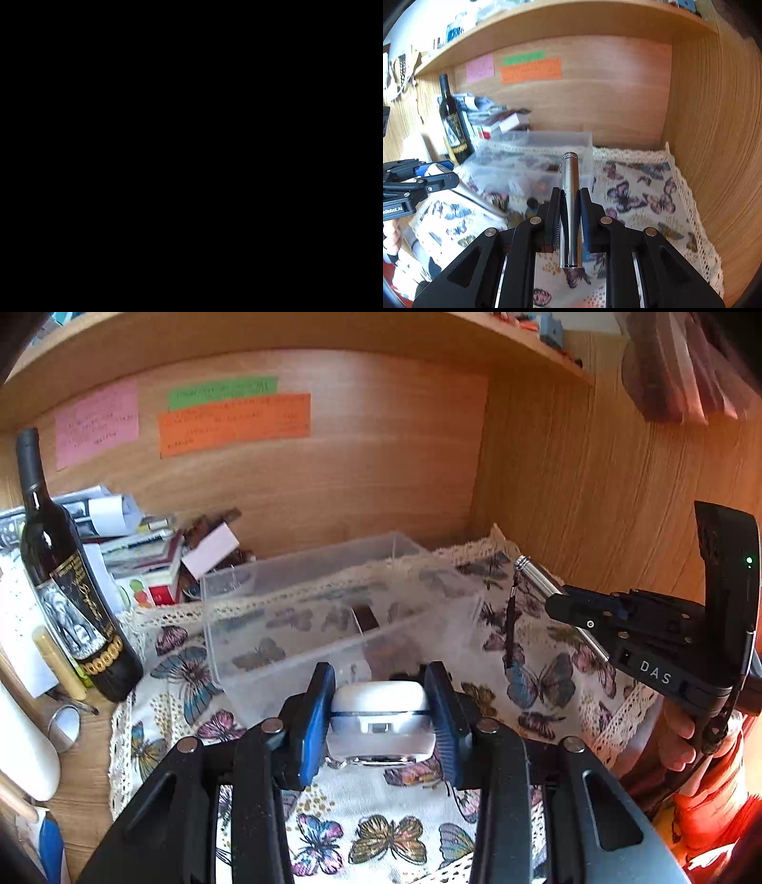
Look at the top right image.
Q: Which sits further from the lens, the metal tube located at column 570, row 213 or point column 523, row 254?
A: The metal tube located at column 570, row 213.
Q: Checking: how far is point column 613, row 119 from my camera right now in centimetres?
A: Approximately 40.6 centimeters.
Q: Next: point column 462, row 231 or point column 509, row 161, which is closer to the camera?
A: Point column 462, row 231.
